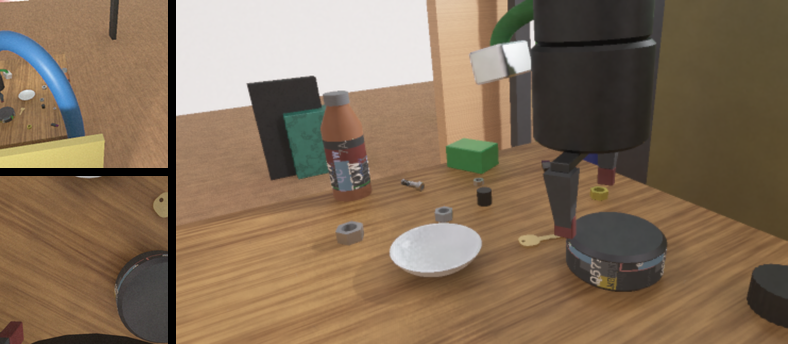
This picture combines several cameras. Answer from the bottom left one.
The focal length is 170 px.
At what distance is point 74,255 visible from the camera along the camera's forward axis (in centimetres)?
17.8

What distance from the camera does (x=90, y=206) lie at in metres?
0.165

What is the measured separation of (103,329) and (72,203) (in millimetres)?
142

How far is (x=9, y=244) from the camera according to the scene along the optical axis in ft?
0.595

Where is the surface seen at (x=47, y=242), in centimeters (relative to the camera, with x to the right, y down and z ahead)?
(-3.7, -1.7, 17.8)

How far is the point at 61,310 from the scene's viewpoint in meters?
0.195

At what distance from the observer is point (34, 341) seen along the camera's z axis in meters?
0.208

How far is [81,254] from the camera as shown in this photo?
0.177 m

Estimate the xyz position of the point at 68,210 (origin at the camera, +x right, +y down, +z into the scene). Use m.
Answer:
(-0.015, -0.048, 0.168)

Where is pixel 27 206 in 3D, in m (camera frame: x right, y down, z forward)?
(-0.054, -0.052, 0.170)

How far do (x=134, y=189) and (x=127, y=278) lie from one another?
8.3cm

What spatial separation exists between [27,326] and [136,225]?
16.4cm

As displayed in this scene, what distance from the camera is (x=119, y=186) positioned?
0.521 ft

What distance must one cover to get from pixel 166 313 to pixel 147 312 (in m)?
0.017

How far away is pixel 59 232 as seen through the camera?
17.4 centimetres

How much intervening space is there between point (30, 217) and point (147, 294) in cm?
13.2

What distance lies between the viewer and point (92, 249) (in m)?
0.175
